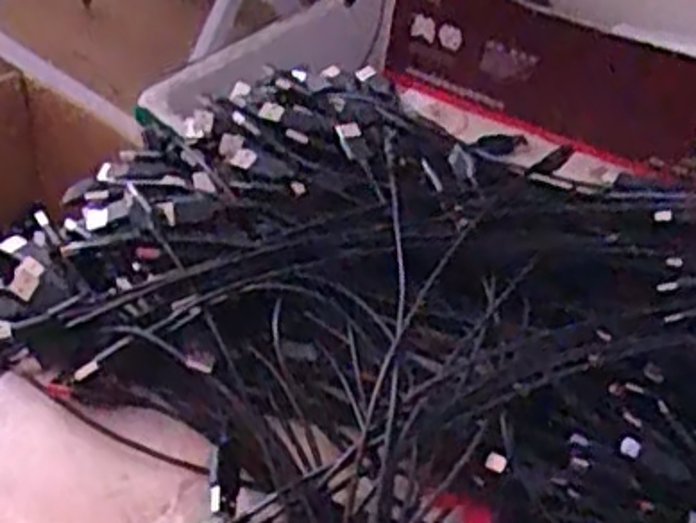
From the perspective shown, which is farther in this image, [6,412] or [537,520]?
[6,412]

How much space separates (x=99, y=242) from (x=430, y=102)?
255 mm

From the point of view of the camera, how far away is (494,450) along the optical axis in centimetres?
43.4

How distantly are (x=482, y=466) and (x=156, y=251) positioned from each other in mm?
187

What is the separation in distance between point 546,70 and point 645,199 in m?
0.170

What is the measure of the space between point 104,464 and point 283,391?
0.284ft

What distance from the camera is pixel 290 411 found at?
1.536 ft

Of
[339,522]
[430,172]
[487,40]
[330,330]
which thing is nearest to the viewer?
[339,522]

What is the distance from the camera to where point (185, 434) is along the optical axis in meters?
0.464

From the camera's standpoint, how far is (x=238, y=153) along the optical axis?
0.545 metres

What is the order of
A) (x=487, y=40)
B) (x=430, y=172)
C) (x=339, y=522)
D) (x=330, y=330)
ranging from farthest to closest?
(x=487, y=40), (x=430, y=172), (x=330, y=330), (x=339, y=522)

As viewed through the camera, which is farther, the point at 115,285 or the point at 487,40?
the point at 487,40

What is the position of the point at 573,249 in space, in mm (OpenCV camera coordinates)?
(104, -5, 476)

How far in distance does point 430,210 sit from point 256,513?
0.173 m

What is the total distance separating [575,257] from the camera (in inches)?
18.65

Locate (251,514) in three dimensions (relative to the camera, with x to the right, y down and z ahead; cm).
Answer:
(-4.0, 10.5, 42.6)

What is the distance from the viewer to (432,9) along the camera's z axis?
63.7cm

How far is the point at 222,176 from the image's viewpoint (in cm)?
53.2

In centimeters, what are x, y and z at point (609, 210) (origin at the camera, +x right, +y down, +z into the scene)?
(12.6, -2.5, 49.7)

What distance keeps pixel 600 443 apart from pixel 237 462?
158 millimetres

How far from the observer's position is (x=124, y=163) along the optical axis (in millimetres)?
580

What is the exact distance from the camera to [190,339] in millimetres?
467

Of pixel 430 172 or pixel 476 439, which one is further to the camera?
pixel 430 172
